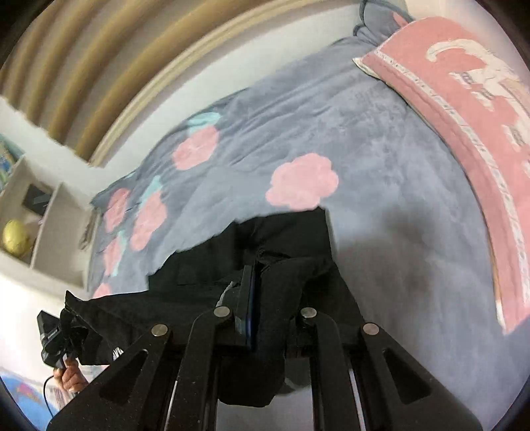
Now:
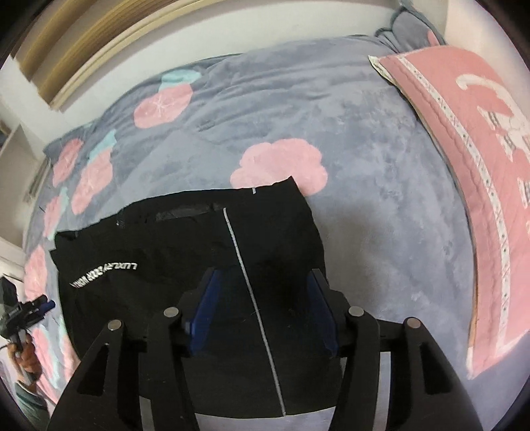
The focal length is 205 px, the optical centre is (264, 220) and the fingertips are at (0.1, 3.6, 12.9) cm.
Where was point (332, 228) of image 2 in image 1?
[348, 219]
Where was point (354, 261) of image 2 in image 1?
[371, 241]
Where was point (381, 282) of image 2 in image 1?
[397, 254]
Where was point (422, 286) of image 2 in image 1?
[435, 250]
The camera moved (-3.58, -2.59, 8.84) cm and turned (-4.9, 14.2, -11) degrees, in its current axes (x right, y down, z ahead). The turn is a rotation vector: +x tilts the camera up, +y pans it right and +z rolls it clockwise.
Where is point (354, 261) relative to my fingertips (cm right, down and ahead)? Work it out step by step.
Match in image 1: (371, 241)
Lens distortion: too large to triangulate
Depth by eye ≈ 27.1 cm
Right of the camera ≈ 12.9 cm
Down from the camera ≈ 5.9 cm
Offset = (right, down, depth) - fingertips = (12.9, 5.9, 27.1) - (0.1, 3.6, 12.9) = (12.8, 2.3, 14.2) cm
Would closing now pinch that exact spot? no
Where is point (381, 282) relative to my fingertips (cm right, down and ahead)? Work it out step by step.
Match in image 1: (397, 254)
Lens distortion: noticeable, but triangulation still works here
Corrected for the turn = (397, 254) rotated by (4.9, -14.2, 11) degrees = (327, 251)
Shift in x = 327 - 381 = -54 px
Pixels from centre = 327 - 264 = 63 px
Depth = (focal length · move right - pixels from centre · move ahead) / shift = (205 · (-3.58) - 63 · 8.84) / (-54) = (-733.9 - 556.92) / (-54) = -1290.82 / (-54) = 23.9 cm
Right of the camera ≈ 16.1 cm
Down from the camera ≈ 8.6 cm
Offset = (right, down, depth) - fingertips = (16.1, 8.6, 23.9) - (0.1, 3.6, 12.9) = (16.0, 5.0, 11.0) cm
Would closing now pinch that exact spot? no
